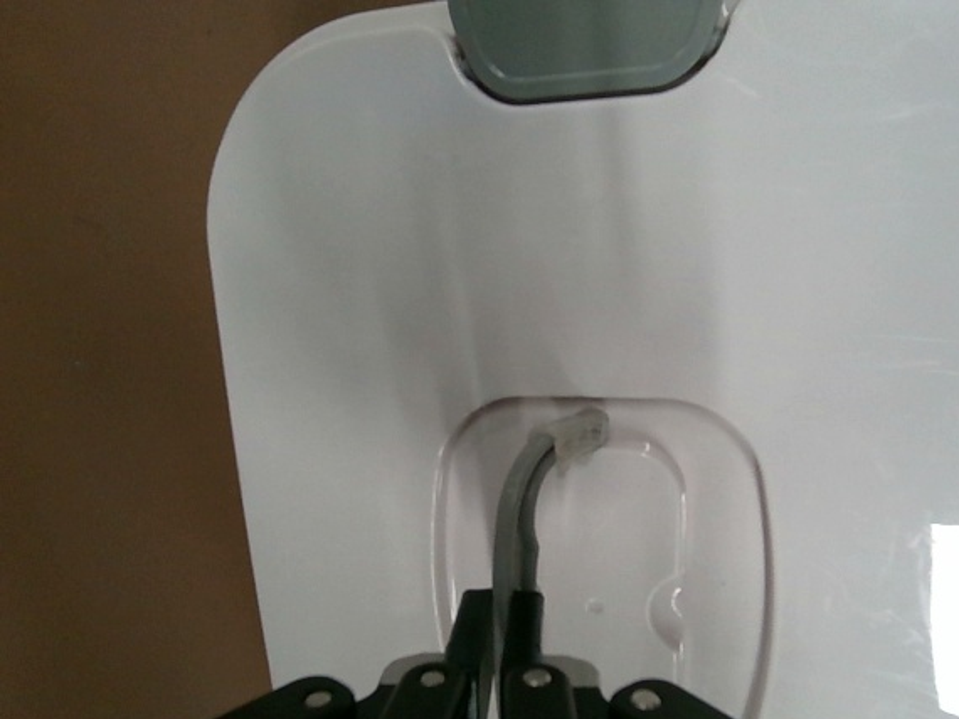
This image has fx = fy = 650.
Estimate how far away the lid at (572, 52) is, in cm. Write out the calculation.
True size ≈ 8.6 cm
Endpoints: (458, 52), (714, 52)
Apparent size = 714 - 458 = 256 px
Depth = focal length × true size / apparent size = 650 × 8.6 / 256 = 21.8 cm
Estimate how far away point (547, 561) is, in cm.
26.6
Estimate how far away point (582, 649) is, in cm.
26.9
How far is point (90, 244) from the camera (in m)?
0.332
